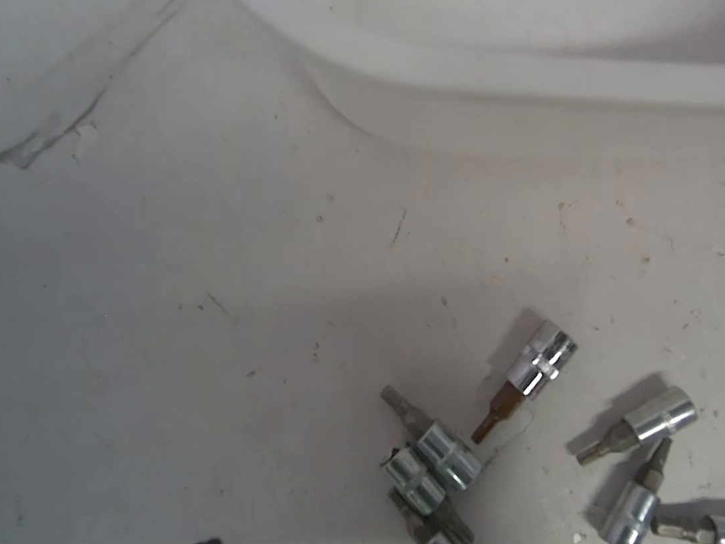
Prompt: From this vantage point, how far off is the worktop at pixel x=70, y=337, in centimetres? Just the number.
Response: 14.3

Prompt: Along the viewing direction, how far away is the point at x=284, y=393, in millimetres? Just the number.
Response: 134

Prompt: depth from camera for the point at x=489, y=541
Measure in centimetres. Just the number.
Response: 12.3

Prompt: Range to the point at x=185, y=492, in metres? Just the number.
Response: 0.135

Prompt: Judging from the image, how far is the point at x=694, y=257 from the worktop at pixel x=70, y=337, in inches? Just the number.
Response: 7.3

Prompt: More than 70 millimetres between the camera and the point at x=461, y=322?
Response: Yes

